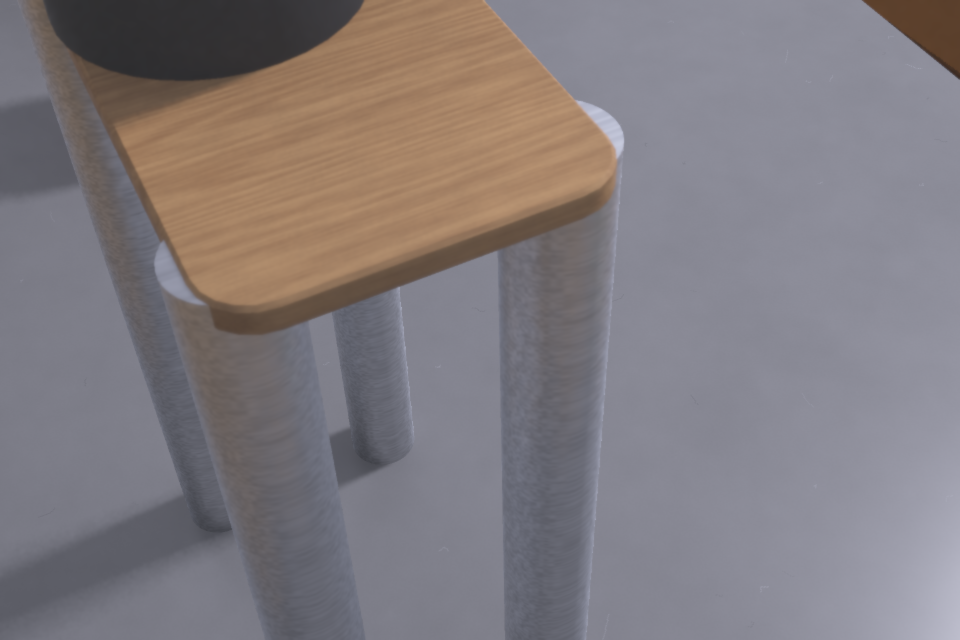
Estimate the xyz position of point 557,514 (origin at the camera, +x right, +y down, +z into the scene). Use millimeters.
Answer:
(21, 52, 339)

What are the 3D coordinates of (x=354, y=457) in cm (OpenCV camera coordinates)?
(-5.3, 5.8, 53.9)

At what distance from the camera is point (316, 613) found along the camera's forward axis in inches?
12.42

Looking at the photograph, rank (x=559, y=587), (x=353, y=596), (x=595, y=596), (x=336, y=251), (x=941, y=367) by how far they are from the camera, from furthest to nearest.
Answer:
(x=941, y=367) > (x=595, y=596) > (x=559, y=587) > (x=353, y=596) > (x=336, y=251)

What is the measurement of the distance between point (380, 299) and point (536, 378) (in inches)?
6.86

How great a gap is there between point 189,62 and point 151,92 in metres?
0.011

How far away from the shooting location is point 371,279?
0.781 feet

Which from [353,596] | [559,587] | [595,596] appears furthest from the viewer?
[595,596]

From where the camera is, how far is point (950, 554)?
50.0 cm

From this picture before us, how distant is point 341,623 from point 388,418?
0.630 ft

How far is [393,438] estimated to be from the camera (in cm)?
52.5

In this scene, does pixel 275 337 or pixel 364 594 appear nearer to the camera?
pixel 275 337

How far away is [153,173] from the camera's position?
0.841ft

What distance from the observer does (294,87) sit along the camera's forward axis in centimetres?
27.4

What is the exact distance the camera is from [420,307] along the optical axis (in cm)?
59.6

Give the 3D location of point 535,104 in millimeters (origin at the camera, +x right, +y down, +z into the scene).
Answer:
(12, -45, 268)

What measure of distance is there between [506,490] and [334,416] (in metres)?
0.221

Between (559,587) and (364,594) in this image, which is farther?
(364,594)

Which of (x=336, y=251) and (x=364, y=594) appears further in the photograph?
(x=364, y=594)

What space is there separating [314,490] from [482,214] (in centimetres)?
7.8

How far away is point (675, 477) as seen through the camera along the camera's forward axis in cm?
52.8

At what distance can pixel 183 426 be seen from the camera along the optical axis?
18.26 inches

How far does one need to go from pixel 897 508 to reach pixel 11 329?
40.0 cm
